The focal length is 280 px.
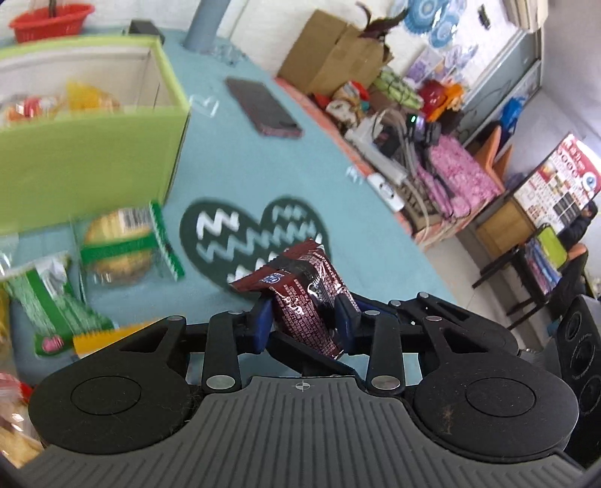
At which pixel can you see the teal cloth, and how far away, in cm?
(233, 161), 28.7 cm

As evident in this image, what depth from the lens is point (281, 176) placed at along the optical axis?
31.4 cm

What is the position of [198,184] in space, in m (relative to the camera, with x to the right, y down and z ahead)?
(-0.100, -0.047, 0.244)

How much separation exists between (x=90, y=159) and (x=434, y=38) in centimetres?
142.2

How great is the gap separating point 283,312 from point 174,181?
0.559ft

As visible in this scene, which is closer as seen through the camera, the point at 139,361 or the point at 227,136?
the point at 139,361

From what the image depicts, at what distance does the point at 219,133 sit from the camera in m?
0.306

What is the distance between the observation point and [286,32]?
67.7cm

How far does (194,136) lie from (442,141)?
1.615 meters

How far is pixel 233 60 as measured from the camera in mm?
482

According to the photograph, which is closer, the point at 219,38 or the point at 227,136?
the point at 227,136

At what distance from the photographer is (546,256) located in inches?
63.37

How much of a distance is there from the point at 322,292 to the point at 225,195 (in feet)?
0.501

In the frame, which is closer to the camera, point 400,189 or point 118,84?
point 118,84

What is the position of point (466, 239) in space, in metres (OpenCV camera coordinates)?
(1.508, 0.040, 2.343)

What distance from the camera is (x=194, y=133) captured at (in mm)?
284

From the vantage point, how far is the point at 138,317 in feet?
0.493

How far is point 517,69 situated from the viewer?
5.469 feet
